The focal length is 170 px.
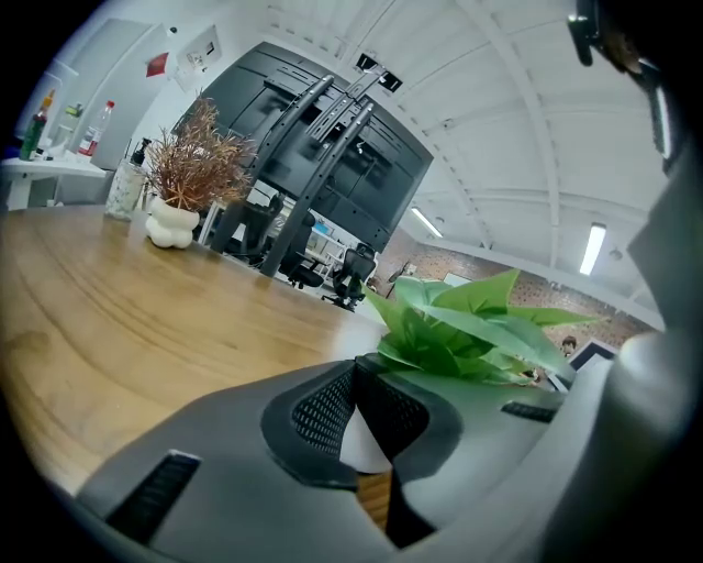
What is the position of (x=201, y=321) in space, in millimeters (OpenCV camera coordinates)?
(-188, 51, 160)

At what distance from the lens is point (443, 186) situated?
2.775 m

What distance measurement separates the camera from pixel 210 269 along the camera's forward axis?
0.274 meters

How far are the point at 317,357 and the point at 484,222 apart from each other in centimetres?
431.7

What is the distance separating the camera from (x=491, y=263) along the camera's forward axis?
3.402 meters

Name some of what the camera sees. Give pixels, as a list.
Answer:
- flower pot (367,446)

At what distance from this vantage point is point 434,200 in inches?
134.04

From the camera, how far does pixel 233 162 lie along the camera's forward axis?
227 mm

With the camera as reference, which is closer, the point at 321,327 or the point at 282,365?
the point at 282,365

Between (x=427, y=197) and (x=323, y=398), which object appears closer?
(x=323, y=398)

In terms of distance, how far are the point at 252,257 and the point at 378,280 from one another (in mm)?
3891

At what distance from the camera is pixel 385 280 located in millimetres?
5039

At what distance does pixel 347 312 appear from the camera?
520 mm

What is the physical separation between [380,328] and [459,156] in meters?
2.866

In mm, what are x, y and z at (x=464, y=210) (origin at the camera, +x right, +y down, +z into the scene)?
(2220, -1397, 2824)

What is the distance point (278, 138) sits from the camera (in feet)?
1.441

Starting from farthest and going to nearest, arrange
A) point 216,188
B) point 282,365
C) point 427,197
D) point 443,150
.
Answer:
point 427,197
point 443,150
point 216,188
point 282,365

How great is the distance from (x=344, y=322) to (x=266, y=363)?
0.888 feet
